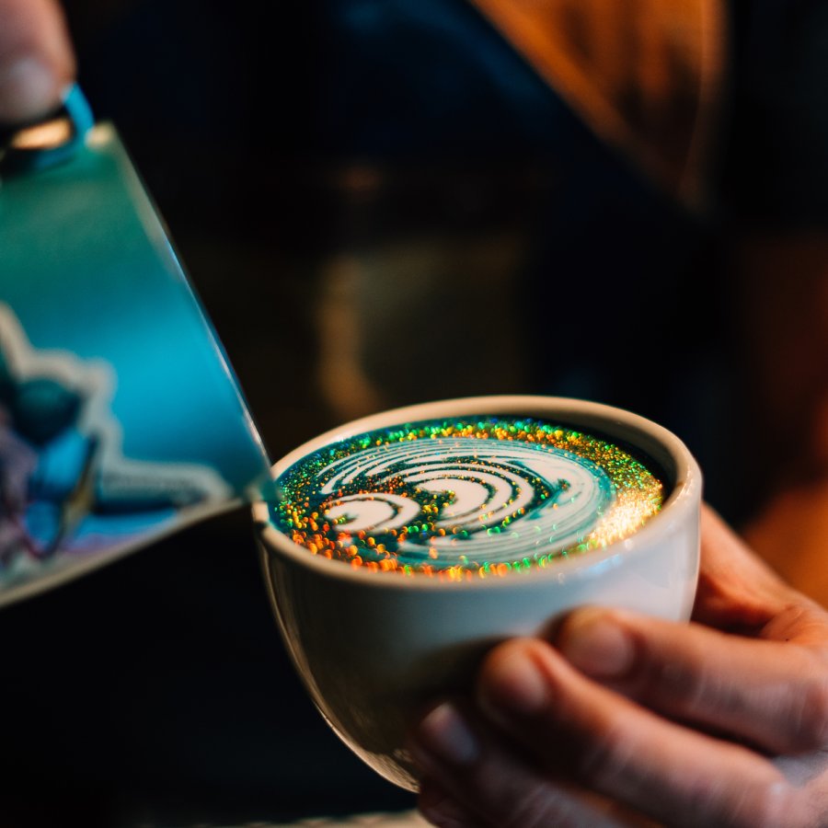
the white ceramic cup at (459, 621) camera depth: 29.1 cm
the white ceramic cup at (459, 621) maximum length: 9.5 cm
